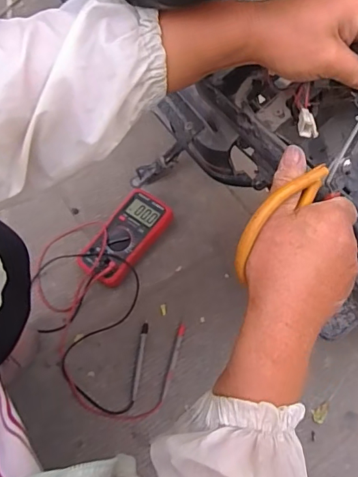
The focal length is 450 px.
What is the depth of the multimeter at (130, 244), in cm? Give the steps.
Edges: (158, 199), (94, 277)
Physical span ≈ 19.1 cm
Apparent span = sqrt((158 - 94)^2 + (277 - 199)^2) = 101 px
Depth = focal length * physical span / apparent span = 450 * 19.1 / 101 = 85.1 cm
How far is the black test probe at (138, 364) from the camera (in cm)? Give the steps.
Edges: (144, 322), (132, 406)
Physical span ≈ 14.6 cm
Apparent span = sqrt((144 - 132)^2 + (406 - 322)^2) = 85 px
Depth = focal length * physical span / apparent span = 450 * 14.6 / 85 = 77.3 cm
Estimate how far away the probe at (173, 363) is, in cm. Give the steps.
Edges: (182, 324), (160, 402)
Physical span ≈ 14.0 cm
Apparent span = sqrt((182 - 160)^2 + (402 - 324)^2) = 81 px
Depth = focal length * physical span / apparent span = 450 * 14.0 / 81 = 77.8 cm
